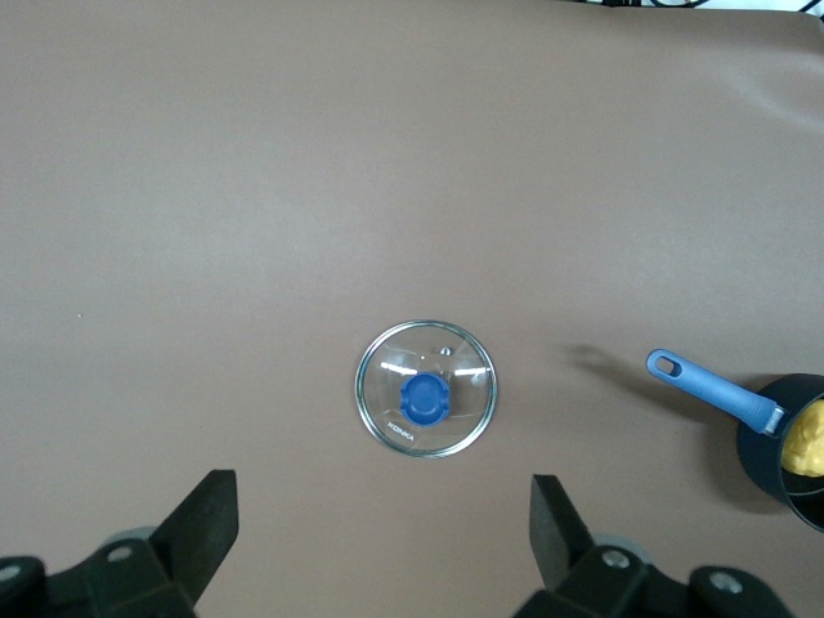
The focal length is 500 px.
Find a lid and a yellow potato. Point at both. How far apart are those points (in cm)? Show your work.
Lid: pixel (425, 383), depth: about 56.4 cm
Yellow potato: pixel (802, 457), depth: about 56.4 cm
Offset across the image: about 43.9 cm
Depth offset = 56.4 - 56.4 = 0.0 cm
Straight-line distance = sqrt(offset across the image^2 + depth offset^2) = sqrt(43.9^2 + 0.0^2) = 43.9 cm
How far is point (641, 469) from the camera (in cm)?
61.6
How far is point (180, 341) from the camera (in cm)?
62.1
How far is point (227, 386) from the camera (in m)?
0.623
